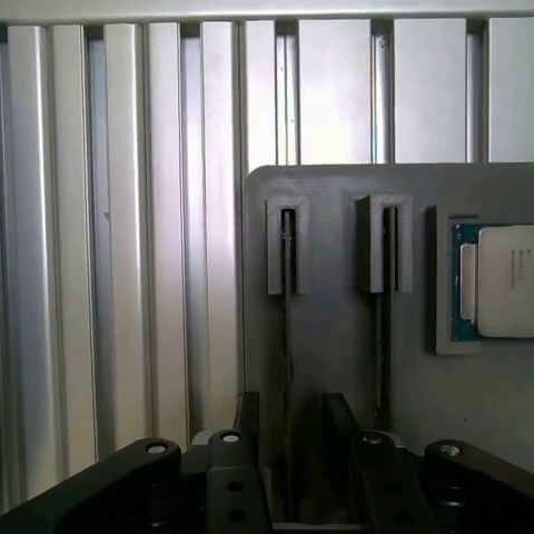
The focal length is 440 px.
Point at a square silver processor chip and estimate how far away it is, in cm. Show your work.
Pixel: (527, 266)
Edges: (526, 226), (526, 337)
Span in the image = 337 - 226 = 111 px
Real span ~ 4.2 cm
Depth = focal length * real span / span in the image = 440 * 4.2 / 111 = 16.6 cm
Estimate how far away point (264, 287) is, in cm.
18.0
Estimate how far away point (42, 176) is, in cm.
18.4
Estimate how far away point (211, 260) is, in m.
0.19
